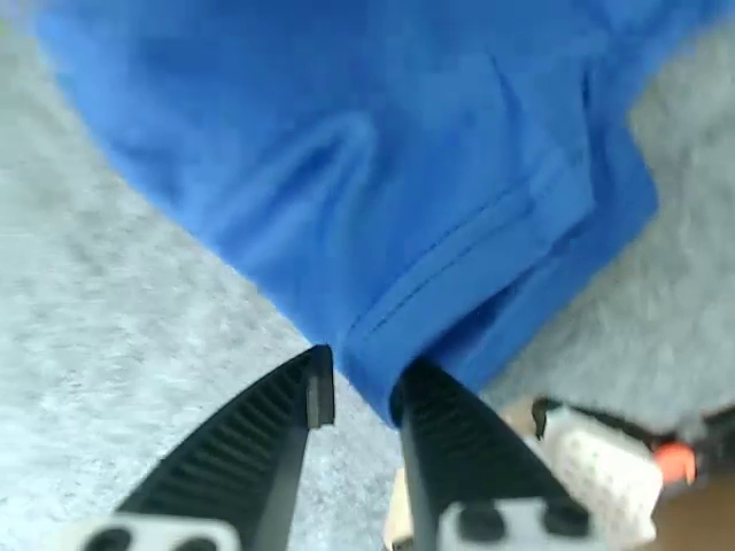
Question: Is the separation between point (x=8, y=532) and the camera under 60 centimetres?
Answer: Yes.

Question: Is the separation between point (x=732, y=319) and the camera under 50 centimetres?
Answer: Yes.

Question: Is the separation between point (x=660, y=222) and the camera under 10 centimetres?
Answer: No.

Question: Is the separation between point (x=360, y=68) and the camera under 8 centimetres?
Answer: No.

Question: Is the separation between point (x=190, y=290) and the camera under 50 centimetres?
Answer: Yes.

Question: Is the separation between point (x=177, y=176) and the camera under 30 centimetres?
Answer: Yes.

